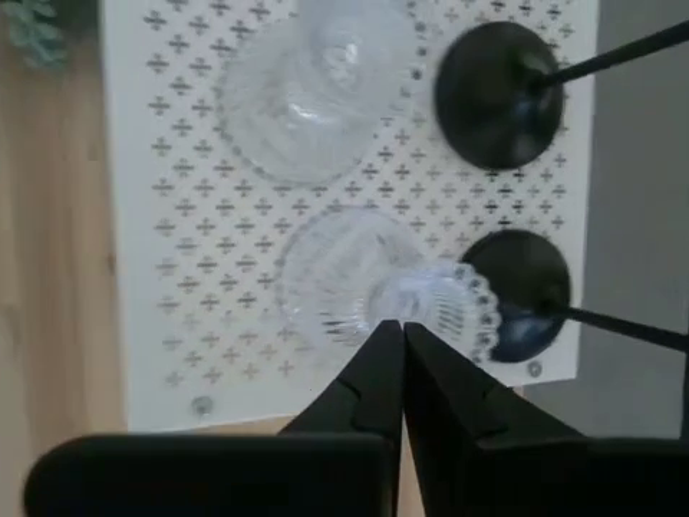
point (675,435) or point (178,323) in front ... Point (178,323)
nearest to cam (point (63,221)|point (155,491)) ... Point (155,491)
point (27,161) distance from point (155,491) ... 0.343 m
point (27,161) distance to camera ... 0.310 m
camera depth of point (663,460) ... 0.035 m
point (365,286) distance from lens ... 0.206 m
